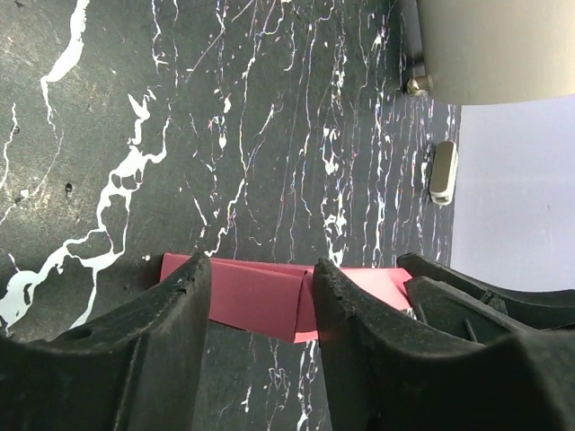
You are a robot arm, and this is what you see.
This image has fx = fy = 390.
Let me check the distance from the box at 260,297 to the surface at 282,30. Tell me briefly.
About 20.5 cm.

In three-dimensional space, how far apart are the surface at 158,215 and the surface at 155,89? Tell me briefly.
Estimated: 6.1 cm.

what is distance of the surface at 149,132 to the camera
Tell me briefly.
Roughly 18.2 cm from the viewpoint.

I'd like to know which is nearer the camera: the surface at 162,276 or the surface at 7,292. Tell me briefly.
The surface at 7,292, it seems.

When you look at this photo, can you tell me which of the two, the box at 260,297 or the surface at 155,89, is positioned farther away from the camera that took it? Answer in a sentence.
The surface at 155,89 is the farther one.

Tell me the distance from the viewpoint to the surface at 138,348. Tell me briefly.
About 6.7 cm.

